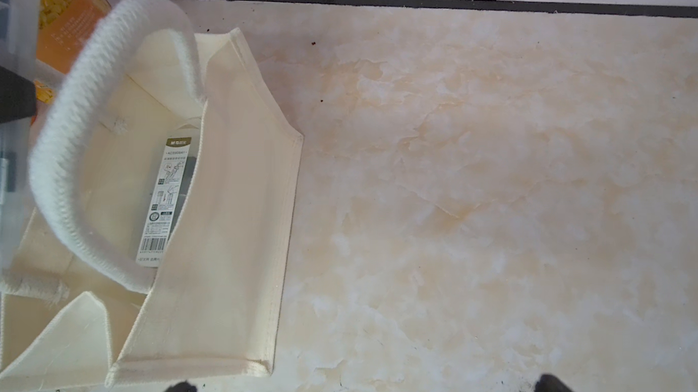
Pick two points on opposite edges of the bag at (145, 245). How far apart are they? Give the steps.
Physical size ≈ 18.2 cm
Edges: (128, 383), (177, 7)
Size in the image = √((177 − 128)² + (383 − 7)²) = 379 px
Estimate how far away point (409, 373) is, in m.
0.308
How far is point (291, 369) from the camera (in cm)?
31.3
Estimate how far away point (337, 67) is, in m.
0.440
